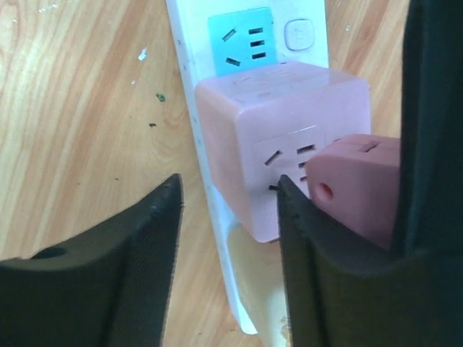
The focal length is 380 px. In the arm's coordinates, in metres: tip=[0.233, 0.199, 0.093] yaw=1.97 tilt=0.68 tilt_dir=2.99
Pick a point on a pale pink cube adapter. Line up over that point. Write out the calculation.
Pale pink cube adapter: at (277, 109)
Going straight down, the gripper lands at: (223, 176)
Offset right in the picture ≈ 0.017 m
Offset up in the picture ≈ 0.029 m
Picture right, in the arm's axes = (cos(yaw), sin(yaw)) = (cos(1.97), sin(1.97)) = (-0.389, 0.921)
Picture up, in the arm's axes = (-sin(yaw), cos(yaw)) = (-0.921, -0.389)
Move = offset right · picture right + offset up · picture up = 0.017 · (-0.389, 0.921) + 0.029 · (-0.921, -0.389) = (-0.033, 0.004) m
New position = tip + move = (0.233, 0.199) + (-0.033, 0.004) = (0.200, 0.203) m
Distance to move = √((-0.033)² + 0.004²) = 0.033 m
Lined up before the move (within 0.02 m)? 0.033 ≥ 0.02, so no
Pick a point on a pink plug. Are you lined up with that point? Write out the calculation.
Pink plug: at (352, 168)
Going straight down, the gripper lands at: (223, 176)
Offset right in the picture ≈ 0.013 m
Offset up in the picture ≈ 0.025 m
Picture right, in the arm's axes = (cos(yaw), sin(yaw)) = (cos(1.97), sin(1.97)) = (-0.389, 0.921)
Picture up, in the arm's axes = (-sin(yaw), cos(yaw)) = (-0.921, -0.389)
Move = offset right · picture right + offset up · picture up = 0.013 · (-0.389, 0.921) + 0.025 · (-0.921, -0.389) = (-0.028, 0.002) m
New position = tip + move = (0.233, 0.199) + (-0.028, 0.002) = (0.205, 0.201) m
Distance to move = √((-0.028)² + 0.002²) = 0.028 m
Lined up (within 0.02 m)? 0.028 ≥ 0.02, so no
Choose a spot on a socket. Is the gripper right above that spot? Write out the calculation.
Socket: at (240, 29)
Going straight down, the gripper lands at: (223, 176)
Offset right in the picture ≈ 0.026 m
Offset up in the picture ≈ 0.055 m
Picture right, in the arm's axes = (cos(yaw), sin(yaw)) = (cos(1.97), sin(1.97)) = (-0.389, 0.921)
Picture up, in the arm's axes = (-sin(yaw), cos(yaw)) = (-0.921, -0.389)
Move = offset right · picture right + offset up · picture up = 0.026 · (-0.389, 0.921) + 0.055 · (-0.921, -0.389) = (-0.061, 0.003) m
New position = tip + move = (0.233, 0.199) + (-0.061, 0.003) = (0.172, 0.202) m
Distance to move = √((-0.061)² + 0.003²) = 0.061 m
Lined up (within 0.02 m)? 0.061 ≥ 0.02, so no
